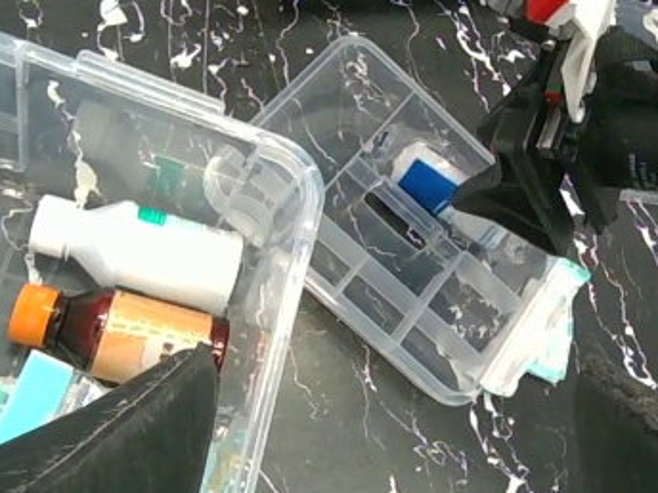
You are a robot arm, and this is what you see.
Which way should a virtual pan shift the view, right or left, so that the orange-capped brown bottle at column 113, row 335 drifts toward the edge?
right
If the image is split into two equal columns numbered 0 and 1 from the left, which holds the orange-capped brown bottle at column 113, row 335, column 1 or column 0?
column 0
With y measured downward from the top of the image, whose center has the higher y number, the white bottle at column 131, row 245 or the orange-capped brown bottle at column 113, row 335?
the orange-capped brown bottle
